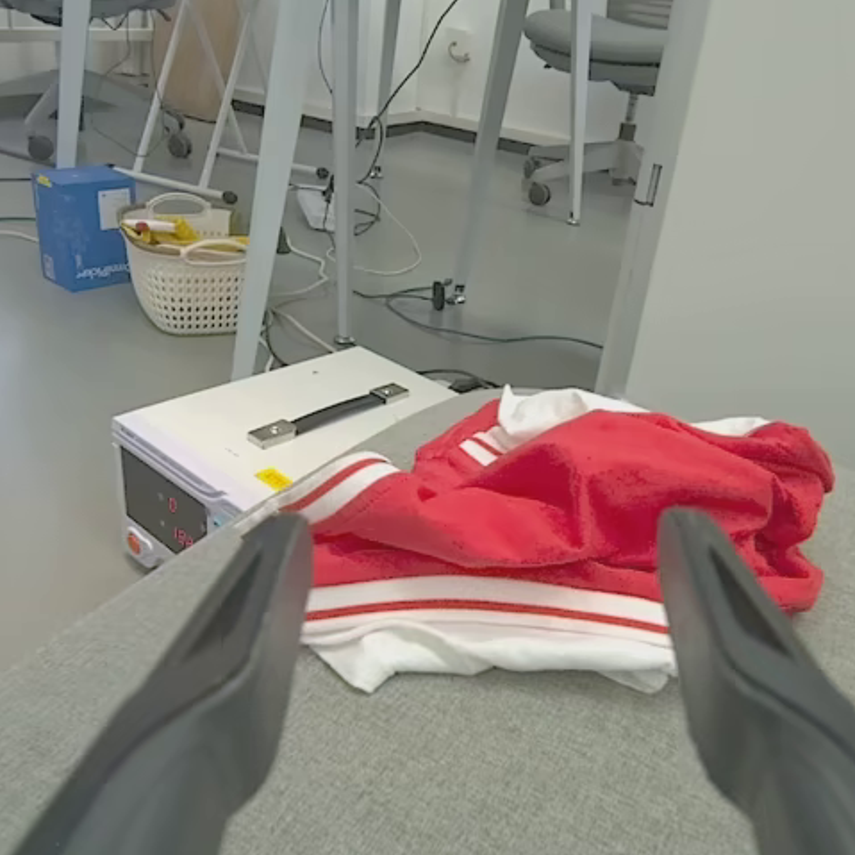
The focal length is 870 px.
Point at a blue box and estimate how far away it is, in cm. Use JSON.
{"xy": [81, 197], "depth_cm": 151.1}
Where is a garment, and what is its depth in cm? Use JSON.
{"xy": [486, 550], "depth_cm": 30.2}
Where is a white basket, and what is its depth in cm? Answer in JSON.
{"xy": [184, 277], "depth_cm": 139.3}
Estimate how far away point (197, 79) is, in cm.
267.0
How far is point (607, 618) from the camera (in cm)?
30.4
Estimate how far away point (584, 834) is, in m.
0.26
